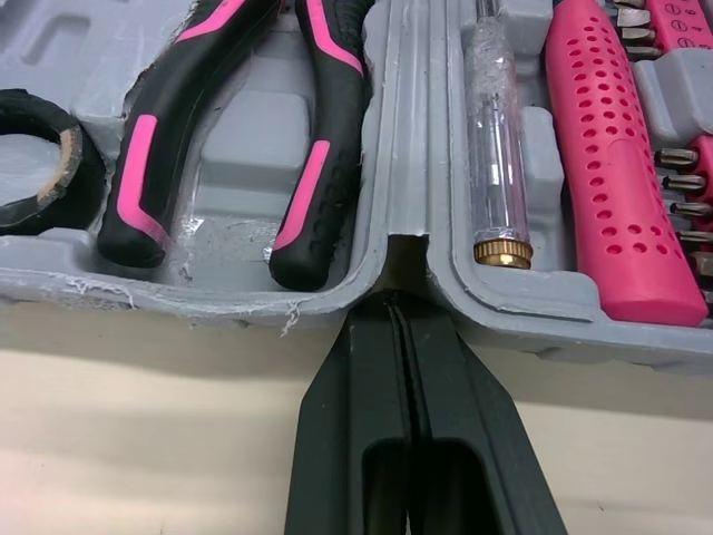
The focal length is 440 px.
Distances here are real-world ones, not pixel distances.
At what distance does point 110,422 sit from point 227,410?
2.4 centimetres

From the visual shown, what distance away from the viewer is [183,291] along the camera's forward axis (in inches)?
3.12

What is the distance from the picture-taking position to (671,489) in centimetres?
8.8

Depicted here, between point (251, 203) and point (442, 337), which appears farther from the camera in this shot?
point (251, 203)

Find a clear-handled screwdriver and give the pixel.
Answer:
(496, 146)

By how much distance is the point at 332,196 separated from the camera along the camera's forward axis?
94mm

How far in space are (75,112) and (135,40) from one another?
0.028 m

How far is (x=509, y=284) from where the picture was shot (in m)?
0.087

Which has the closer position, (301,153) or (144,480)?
(144,480)

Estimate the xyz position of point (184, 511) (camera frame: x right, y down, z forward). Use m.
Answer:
(-0.033, 0.047, 0.085)

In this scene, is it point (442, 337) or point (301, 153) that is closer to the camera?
point (442, 337)

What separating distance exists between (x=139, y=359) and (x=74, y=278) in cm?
2.3

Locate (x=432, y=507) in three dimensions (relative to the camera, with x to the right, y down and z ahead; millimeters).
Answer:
(11, 34, 62)

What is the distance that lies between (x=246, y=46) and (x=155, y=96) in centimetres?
3.4

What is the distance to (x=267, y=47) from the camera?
12.2 cm

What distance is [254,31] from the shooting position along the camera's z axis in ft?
0.390

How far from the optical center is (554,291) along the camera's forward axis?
0.281 feet

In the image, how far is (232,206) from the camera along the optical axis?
104 millimetres
